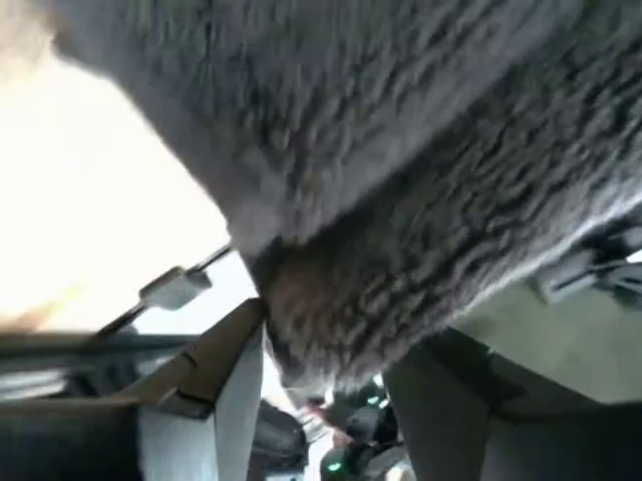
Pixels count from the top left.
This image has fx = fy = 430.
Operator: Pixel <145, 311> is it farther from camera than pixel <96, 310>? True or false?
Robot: true
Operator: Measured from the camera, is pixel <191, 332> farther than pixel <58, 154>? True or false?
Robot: true
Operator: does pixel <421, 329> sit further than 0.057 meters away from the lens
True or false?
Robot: true
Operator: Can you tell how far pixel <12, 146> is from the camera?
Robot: around 0.093 meters
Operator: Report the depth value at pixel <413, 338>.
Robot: around 0.082 meters
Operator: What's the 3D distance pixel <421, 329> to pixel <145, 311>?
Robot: around 0.207 meters
